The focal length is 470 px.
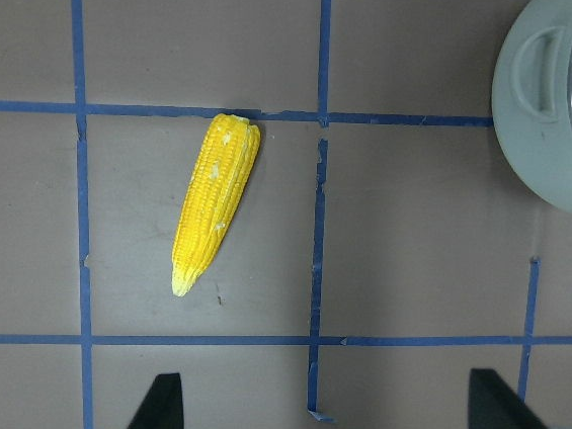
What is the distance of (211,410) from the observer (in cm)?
51.6

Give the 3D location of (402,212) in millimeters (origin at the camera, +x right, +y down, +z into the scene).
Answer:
(123, -2, 495)

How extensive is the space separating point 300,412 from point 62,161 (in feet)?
1.203

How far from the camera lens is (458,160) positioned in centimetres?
49.0

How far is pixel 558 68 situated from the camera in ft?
1.239

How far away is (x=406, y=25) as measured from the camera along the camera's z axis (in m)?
0.465

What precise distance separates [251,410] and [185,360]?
92 mm

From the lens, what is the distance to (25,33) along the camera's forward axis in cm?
44.5

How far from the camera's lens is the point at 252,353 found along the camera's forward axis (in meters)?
0.508

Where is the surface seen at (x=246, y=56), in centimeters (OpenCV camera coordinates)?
(-3.9, -15.6, 46.1)

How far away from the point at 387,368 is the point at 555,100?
0.318 meters

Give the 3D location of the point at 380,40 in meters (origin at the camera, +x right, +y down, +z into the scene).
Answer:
(0.094, -0.173, 0.466)

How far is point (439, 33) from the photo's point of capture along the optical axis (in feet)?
1.539

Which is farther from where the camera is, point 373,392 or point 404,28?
point 373,392

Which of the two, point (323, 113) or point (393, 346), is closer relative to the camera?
point (323, 113)

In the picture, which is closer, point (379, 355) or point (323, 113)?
point (323, 113)

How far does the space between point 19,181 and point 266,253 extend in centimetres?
25.7

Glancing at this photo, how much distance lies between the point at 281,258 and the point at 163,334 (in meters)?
0.150

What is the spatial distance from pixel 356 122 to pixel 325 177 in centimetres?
6.4

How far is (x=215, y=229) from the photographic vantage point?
44.7 cm

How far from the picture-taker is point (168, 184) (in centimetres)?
47.7
